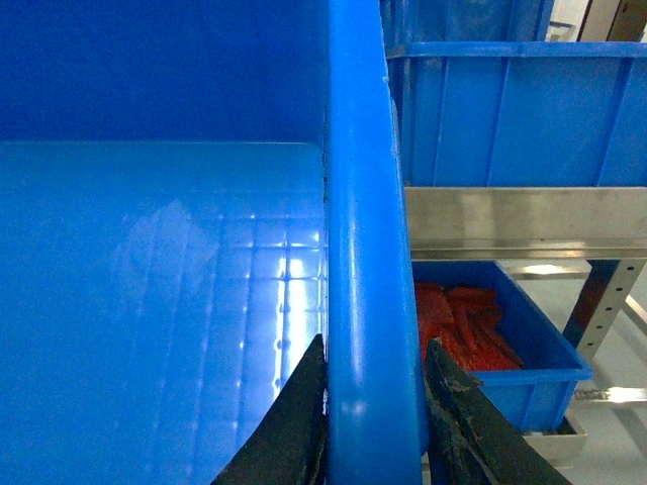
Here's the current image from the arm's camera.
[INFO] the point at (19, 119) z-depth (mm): 274
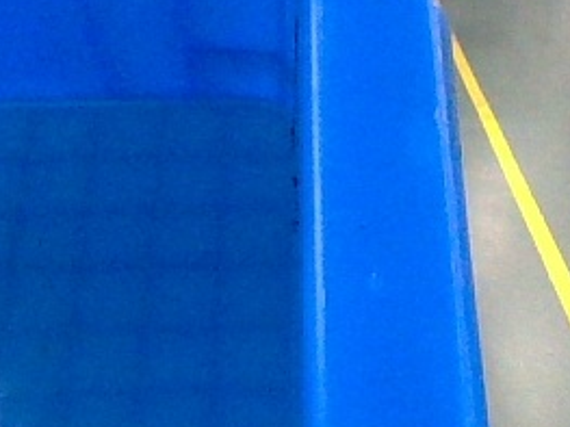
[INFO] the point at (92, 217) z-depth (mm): 275
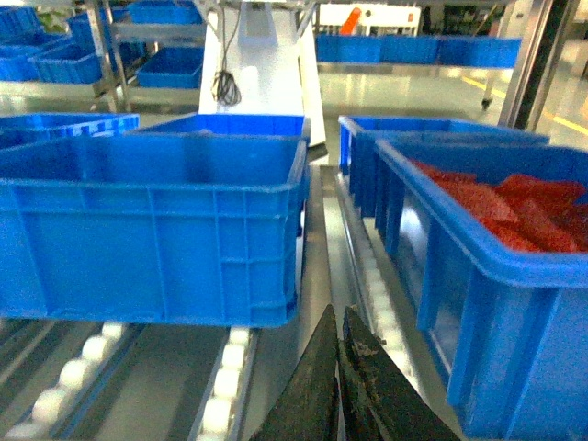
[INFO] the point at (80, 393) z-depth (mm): 346
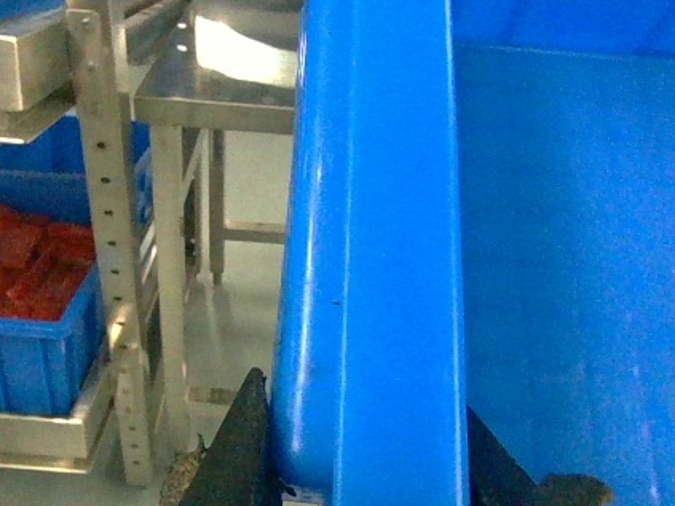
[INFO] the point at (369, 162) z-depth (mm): 85
